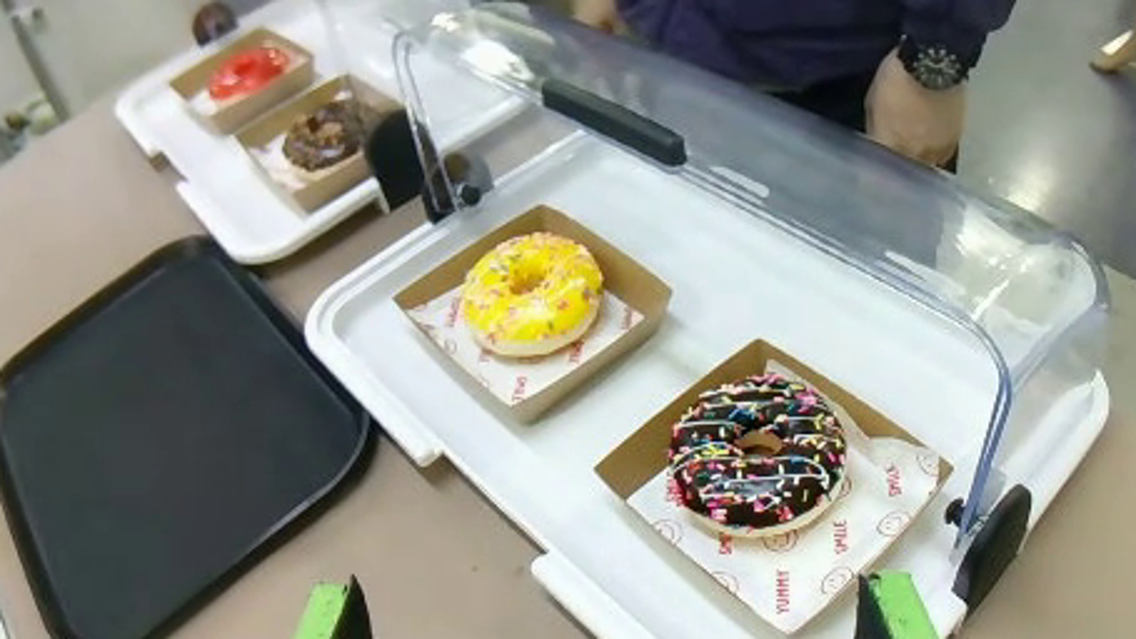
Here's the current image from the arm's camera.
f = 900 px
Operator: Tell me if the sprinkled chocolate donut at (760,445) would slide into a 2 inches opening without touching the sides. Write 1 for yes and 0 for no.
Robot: 0
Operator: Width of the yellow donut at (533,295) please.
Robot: I'd put it at 3.5 inches.
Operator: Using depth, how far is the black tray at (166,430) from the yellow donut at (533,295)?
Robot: Somewhere around 11.1 inches.
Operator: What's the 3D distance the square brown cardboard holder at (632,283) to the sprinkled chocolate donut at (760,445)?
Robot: That's roughly 6.5 inches.
